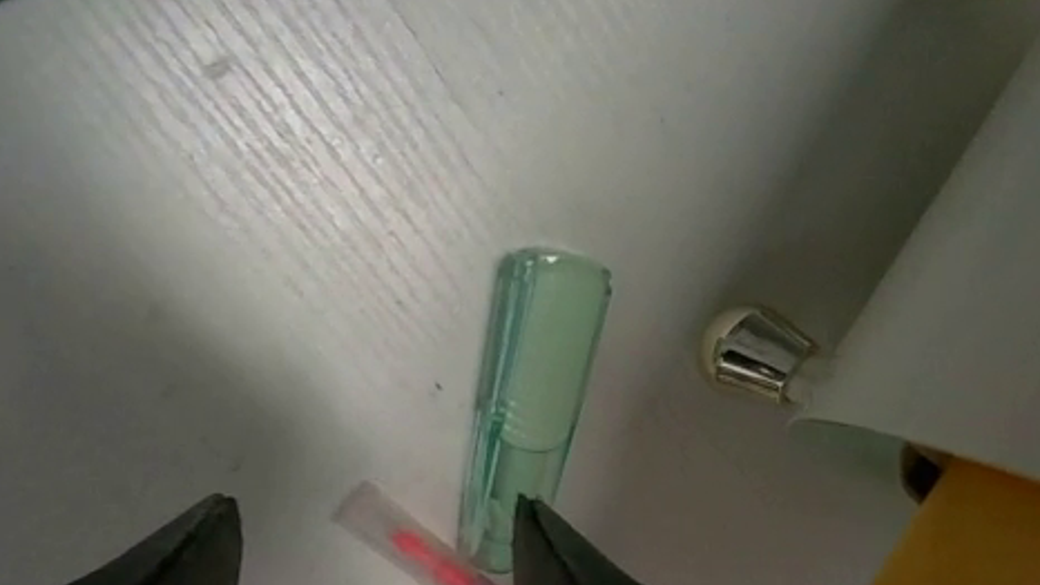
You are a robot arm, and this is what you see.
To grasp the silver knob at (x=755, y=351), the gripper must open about 1.0 inches.
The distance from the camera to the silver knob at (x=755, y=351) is 9.1 inches.
